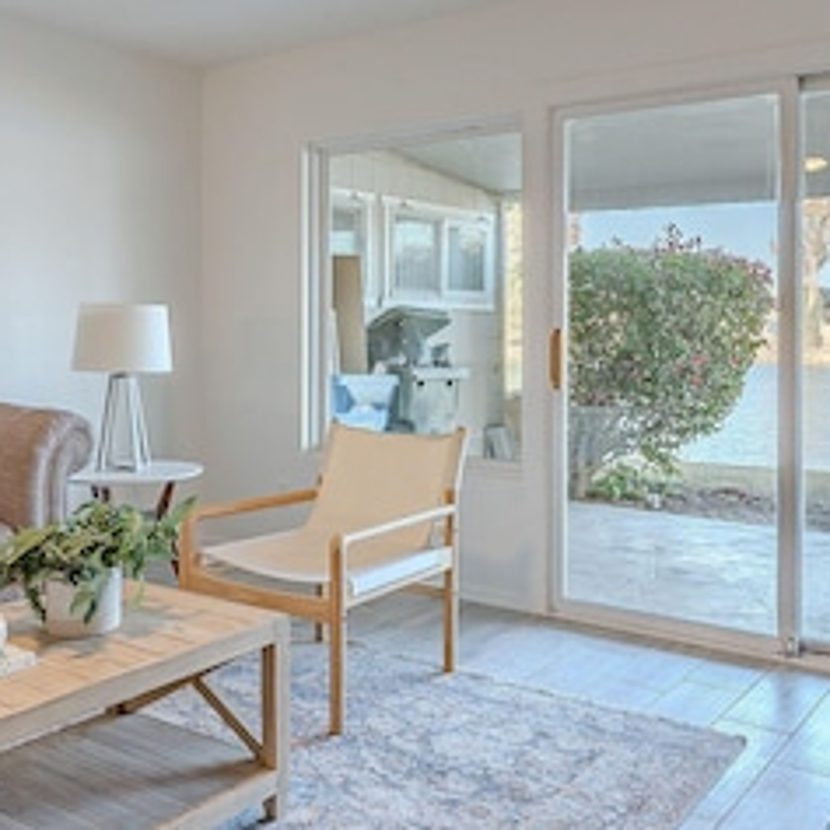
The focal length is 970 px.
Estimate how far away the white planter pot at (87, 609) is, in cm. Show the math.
Endpoints: (40, 604), (124, 604)
True span ≈ 17.7 cm
Span in the image = 124 - 40 = 84 px
Distance from the camera = focal length · true span / span in the image = 970 · 17.7 / 84 = 204.4 cm
